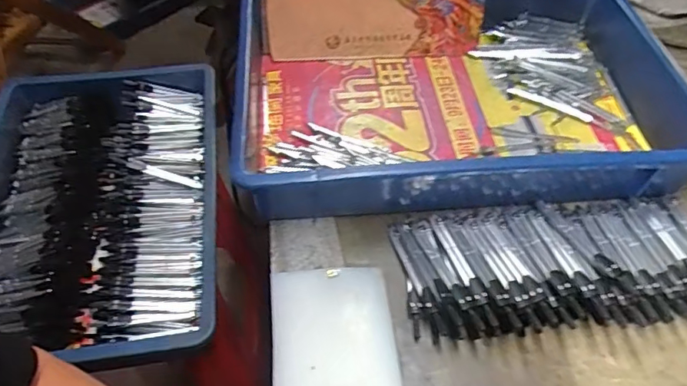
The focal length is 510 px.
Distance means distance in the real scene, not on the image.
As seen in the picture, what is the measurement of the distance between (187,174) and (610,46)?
525 millimetres

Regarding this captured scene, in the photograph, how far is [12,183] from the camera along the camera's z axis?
0.624 meters

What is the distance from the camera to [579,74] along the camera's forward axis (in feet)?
1.872

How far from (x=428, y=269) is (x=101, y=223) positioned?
400 millimetres

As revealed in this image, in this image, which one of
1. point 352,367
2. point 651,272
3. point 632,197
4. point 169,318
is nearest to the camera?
point 352,367

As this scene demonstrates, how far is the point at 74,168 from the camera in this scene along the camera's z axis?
0.620 metres

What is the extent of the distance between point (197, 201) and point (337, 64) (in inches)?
9.58

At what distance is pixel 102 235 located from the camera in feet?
1.955

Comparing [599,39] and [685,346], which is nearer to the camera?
[685,346]

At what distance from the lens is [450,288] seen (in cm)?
39.9

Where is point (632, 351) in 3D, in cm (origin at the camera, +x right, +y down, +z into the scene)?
(22.6, 12.3, 40.0)

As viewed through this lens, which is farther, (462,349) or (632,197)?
(632,197)

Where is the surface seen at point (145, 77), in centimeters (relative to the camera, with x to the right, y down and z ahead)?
(-27.3, -15.9, 70.1)

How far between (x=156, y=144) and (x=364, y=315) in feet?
1.305

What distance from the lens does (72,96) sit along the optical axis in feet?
2.218

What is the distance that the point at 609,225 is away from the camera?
0.447 m

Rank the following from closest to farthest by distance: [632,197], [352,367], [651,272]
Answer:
[352,367] → [651,272] → [632,197]

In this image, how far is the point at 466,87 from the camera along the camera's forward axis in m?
0.565

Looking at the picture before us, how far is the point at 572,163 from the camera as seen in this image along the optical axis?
42.9 centimetres

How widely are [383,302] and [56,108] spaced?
1.710ft

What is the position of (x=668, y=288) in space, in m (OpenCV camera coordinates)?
(0.256, 0.075, 0.402)

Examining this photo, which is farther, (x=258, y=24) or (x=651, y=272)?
(x=258, y=24)

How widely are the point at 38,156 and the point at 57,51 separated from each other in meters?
0.921
